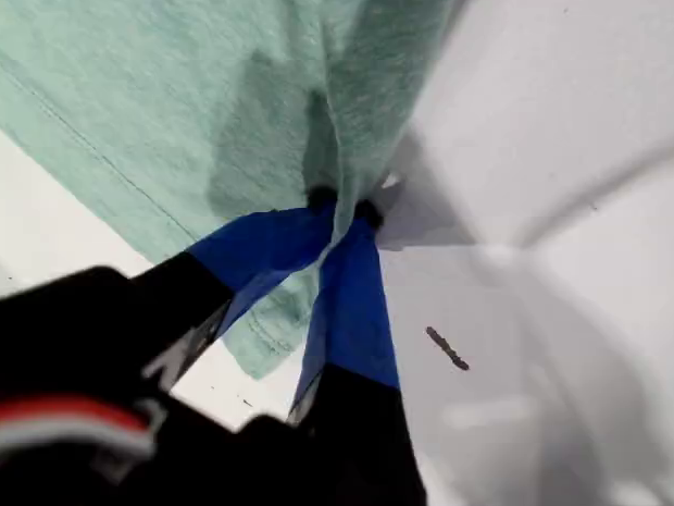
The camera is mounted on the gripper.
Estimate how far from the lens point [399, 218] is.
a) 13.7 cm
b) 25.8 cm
a)

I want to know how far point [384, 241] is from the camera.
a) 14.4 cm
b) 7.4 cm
a)

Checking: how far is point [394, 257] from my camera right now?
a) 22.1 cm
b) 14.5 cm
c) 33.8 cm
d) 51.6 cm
b)

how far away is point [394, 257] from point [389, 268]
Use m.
0.004 m

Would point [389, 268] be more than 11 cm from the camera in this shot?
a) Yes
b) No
a)

